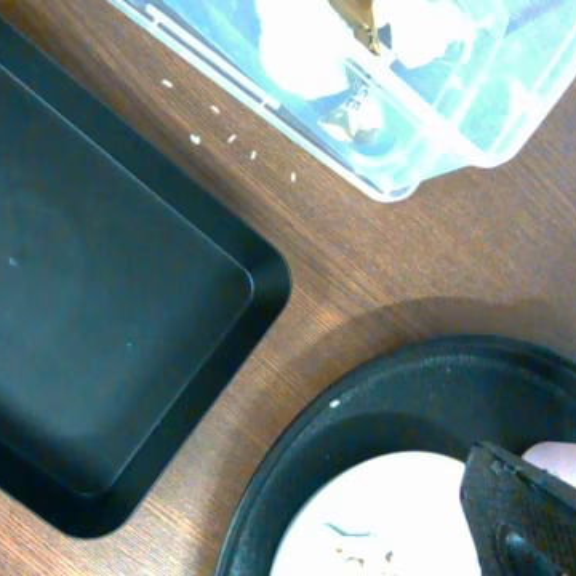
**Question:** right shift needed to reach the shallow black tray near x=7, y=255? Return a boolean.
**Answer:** false

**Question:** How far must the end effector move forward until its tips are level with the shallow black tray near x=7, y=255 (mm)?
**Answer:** 209 millimeters

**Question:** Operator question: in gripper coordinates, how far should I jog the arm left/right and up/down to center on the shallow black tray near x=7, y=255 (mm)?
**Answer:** 122 millimeters left; 43 millimeters down

